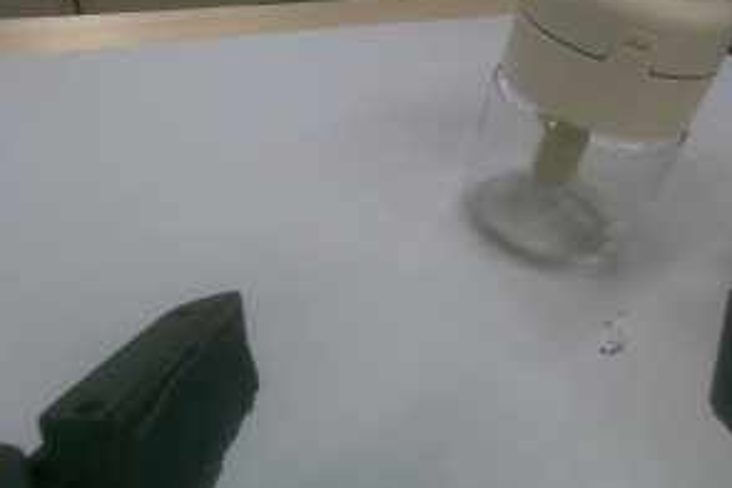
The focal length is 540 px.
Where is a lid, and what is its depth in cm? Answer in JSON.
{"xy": [616, 51], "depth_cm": 17.6}
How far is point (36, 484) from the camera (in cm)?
5.8
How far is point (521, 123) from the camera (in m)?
0.209
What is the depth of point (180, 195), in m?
0.232
